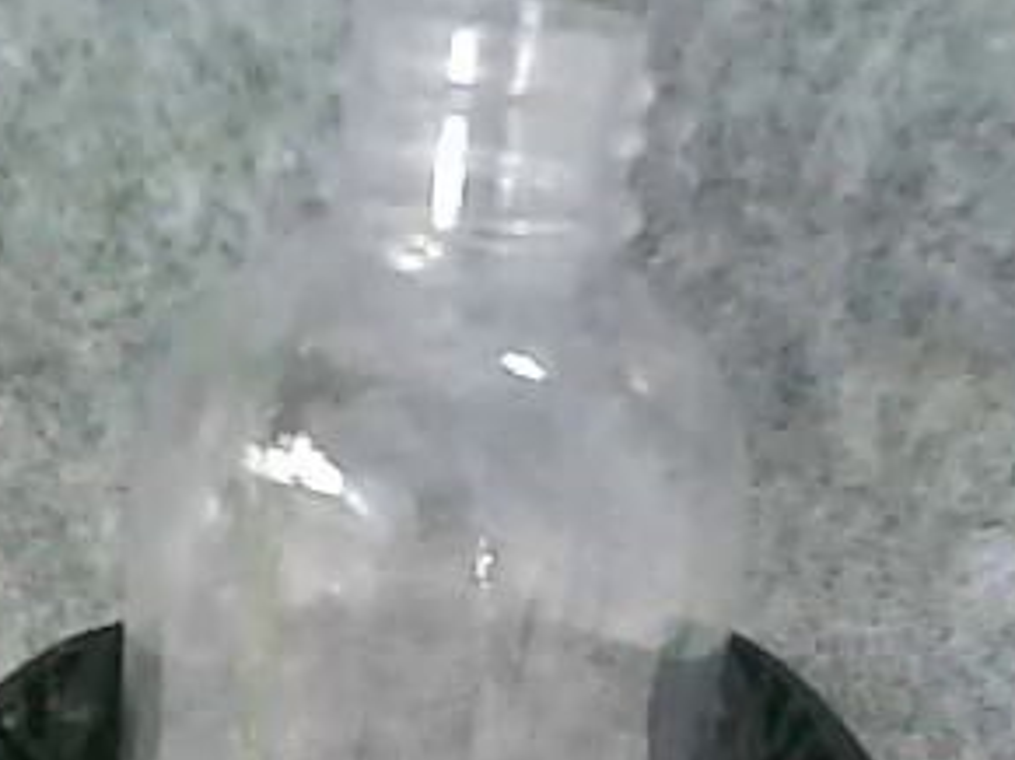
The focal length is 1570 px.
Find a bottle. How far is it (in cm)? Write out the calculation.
Location: (439, 474)
Endpoints: (128, 622), (722, 646)
Size in the image = √((722 - 128)² + (646 - 622)²) = 594 px
Physical size ≈ 4.8 cm
Distance = focal length · physical size / size in the image = 1570 · 4.8 / 594 = 12.7 cm
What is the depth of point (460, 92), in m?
0.113
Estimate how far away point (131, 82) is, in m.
0.118
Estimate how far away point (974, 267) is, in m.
0.122
